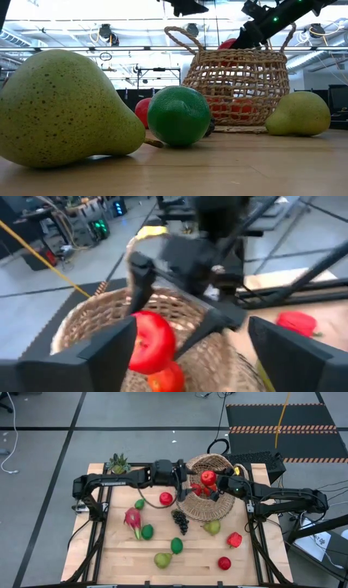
[request] Is the held apple at (153,342) to the gripper's left or to its right? Answer in JSON.
[reply] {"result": "left"}
[request] Measure how far the basket at (93,318) is from the gripper's fingertips. In centimeters, please. Answer in JSON.
[reply] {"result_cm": 28.0}
[request] Tell me how much farther the gripper must advance to line up with the held apple at (153,342). In centimeters, please. Answer in JSON.
[reply] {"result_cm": 7.1}
[request] In the wrist-mounted camera's frame, is an up or a down shift needed to point at the held apple at (153,342)? Answer in JSON.
[reply] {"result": "down"}
